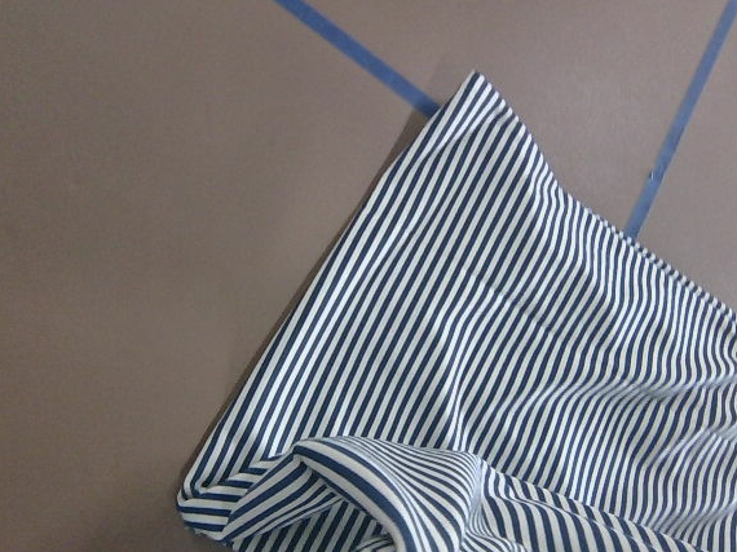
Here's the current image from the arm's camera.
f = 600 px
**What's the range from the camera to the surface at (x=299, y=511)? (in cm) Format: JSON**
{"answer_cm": 26.7}

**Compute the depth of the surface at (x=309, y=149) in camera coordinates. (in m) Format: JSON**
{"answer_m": 0.306}

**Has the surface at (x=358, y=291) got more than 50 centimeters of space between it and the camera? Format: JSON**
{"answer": false}

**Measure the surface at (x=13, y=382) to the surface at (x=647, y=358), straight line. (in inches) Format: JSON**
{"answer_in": 12.5}

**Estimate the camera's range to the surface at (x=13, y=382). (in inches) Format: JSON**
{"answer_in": 10.1}

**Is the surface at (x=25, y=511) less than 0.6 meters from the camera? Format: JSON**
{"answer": true}

